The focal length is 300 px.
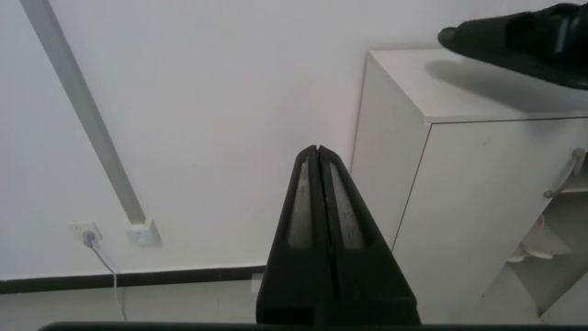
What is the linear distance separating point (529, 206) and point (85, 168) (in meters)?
0.82

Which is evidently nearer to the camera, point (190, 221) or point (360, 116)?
point (360, 116)

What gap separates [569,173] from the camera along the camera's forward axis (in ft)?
1.30

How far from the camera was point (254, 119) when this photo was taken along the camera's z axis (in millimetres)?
597

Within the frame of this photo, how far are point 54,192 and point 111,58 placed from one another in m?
0.37

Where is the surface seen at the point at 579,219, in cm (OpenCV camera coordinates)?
(60.2, 10.4, 62.5)

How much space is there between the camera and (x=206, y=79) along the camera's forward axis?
542 millimetres

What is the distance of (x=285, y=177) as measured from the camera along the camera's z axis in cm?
69.2

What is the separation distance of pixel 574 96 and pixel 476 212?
185 mm

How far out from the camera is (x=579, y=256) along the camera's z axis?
2.060ft

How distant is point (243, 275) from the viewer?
912mm

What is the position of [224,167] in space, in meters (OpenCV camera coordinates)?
(-0.149, -0.004, 0.667)

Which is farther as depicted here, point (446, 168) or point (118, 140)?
point (118, 140)

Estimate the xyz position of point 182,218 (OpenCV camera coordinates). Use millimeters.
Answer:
(-275, 123, 755)

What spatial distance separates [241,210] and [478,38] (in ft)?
1.94

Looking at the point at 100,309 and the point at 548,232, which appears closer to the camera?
the point at 548,232

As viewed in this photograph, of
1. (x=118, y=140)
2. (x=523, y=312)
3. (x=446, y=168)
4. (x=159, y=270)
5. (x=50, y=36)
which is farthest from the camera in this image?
(x=159, y=270)

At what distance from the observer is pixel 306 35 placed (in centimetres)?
50.7

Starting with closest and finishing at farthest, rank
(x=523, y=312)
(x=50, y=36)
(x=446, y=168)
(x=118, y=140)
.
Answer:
(x=446, y=168) < (x=50, y=36) < (x=118, y=140) < (x=523, y=312)

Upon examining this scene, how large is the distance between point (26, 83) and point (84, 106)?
9.7 cm

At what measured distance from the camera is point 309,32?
50.6 cm

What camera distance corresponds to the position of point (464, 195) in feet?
1.32

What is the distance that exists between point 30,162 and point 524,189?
35.19 inches
